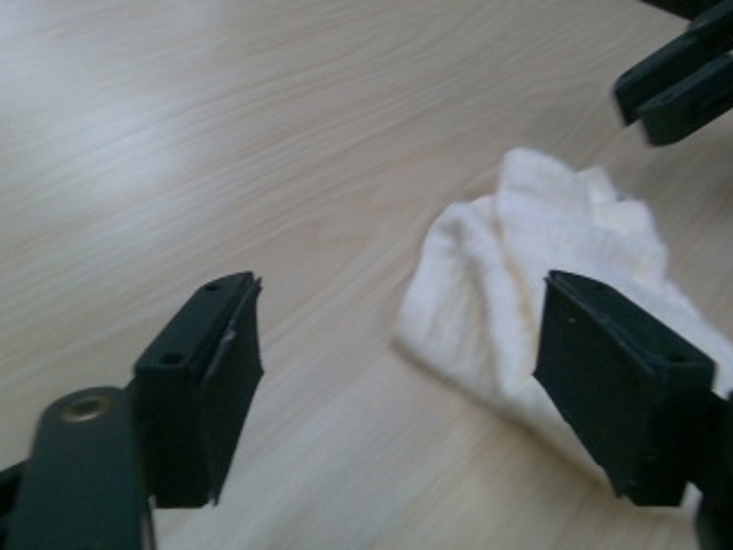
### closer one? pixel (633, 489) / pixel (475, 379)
pixel (633, 489)

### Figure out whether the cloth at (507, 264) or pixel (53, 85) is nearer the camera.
cloth at (507, 264)

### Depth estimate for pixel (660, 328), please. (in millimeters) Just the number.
78

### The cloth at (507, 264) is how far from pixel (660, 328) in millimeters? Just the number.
135

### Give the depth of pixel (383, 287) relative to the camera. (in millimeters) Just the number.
214

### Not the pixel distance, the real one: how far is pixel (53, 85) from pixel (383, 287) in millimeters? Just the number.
227

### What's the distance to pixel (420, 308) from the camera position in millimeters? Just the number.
208

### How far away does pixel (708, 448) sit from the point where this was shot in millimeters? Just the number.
68

